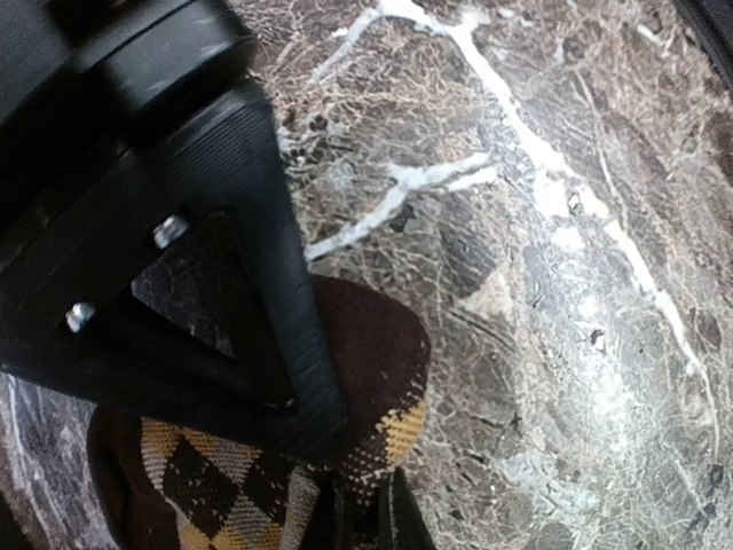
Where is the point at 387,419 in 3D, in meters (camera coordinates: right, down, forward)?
(0.007, 0.033, 0.088)

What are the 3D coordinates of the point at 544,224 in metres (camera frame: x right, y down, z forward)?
(0.053, -0.015, 0.103)

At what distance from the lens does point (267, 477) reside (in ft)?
0.342

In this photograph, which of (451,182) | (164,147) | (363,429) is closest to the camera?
(164,147)

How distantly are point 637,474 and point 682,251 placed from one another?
73 millimetres

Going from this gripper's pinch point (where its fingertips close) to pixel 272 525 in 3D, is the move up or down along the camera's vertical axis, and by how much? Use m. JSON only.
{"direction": "down", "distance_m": 0.021}

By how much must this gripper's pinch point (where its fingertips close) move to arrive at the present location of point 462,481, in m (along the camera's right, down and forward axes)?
(0.029, 0.007, 0.011)

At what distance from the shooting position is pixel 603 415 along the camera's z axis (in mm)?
97

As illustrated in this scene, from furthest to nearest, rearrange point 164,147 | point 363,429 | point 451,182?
point 451,182 → point 363,429 → point 164,147

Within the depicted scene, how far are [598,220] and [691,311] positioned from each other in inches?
1.76

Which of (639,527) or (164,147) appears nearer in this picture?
(164,147)

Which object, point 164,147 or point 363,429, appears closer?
point 164,147

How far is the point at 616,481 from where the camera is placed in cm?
9.4

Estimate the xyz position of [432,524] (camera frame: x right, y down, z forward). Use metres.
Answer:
(0.023, 0.076, 0.103)

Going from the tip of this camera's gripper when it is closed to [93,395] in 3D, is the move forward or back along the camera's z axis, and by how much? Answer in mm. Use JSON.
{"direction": "back", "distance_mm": 33}

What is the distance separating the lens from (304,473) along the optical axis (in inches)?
3.79

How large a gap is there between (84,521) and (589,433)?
0.683 ft

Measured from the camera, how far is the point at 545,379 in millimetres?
101

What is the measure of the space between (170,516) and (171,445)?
0.028 m

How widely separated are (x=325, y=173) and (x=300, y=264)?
0.050 m

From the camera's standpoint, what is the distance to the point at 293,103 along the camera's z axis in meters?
0.117

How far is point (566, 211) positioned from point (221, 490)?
0.134m

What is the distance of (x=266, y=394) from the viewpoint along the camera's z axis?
0.280 ft

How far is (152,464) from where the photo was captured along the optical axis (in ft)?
0.360

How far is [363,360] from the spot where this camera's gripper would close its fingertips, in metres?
0.034

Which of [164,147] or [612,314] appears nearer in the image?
[164,147]

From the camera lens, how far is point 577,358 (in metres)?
0.099
